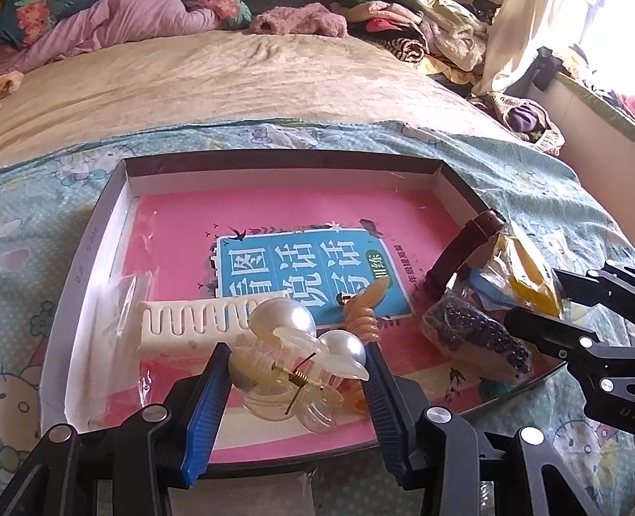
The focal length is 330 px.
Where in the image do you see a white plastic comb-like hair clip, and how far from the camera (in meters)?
(194, 322), 0.134 meters

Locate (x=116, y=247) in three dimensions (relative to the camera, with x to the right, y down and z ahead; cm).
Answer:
(-14.0, -0.9, 20.0)

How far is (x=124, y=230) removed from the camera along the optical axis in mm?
215

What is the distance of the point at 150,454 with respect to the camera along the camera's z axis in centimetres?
5.7

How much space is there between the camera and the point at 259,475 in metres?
0.117

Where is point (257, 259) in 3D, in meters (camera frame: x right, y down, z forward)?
(-0.040, 0.001, 0.217)

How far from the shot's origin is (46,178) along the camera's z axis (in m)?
0.253

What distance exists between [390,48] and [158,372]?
1.659 meters

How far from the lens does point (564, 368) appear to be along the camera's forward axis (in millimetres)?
192

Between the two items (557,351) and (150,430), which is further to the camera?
(557,351)

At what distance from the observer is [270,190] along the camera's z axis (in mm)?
276

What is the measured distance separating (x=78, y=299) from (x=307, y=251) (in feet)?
0.495

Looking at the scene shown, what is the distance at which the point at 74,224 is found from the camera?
21.4 cm

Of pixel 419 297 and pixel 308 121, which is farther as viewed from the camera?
pixel 308 121

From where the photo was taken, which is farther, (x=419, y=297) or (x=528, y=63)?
(x=528, y=63)

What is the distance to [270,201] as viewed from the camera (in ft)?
0.874

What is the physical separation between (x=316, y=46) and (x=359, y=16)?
67.0 centimetres

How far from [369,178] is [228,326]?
0.696ft
